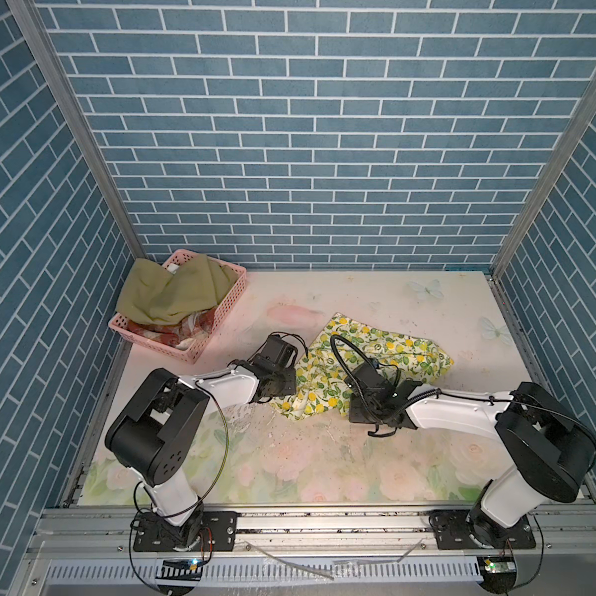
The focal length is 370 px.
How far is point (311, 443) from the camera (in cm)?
87.5
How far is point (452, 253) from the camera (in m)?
1.234
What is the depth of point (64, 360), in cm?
84.6
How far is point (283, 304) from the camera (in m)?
1.150
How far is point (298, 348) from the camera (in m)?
0.807
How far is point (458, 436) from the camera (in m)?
0.891
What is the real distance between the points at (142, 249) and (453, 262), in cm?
104.5
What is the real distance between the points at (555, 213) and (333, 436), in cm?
84.3
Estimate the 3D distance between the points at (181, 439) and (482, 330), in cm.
92.8
